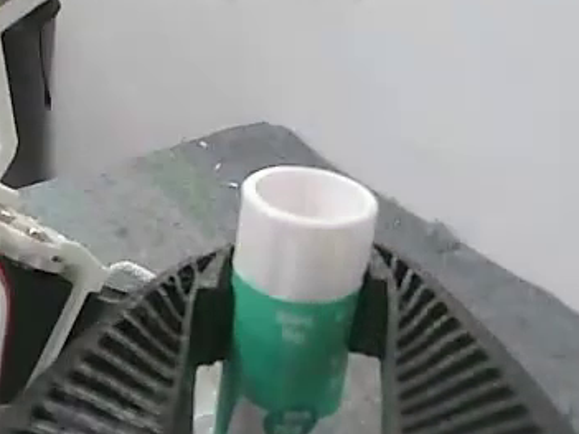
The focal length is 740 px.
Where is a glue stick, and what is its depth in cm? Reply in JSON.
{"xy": [291, 342], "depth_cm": 11.1}
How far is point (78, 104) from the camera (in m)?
1.145
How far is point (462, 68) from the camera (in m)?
0.572
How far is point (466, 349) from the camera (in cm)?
9.8
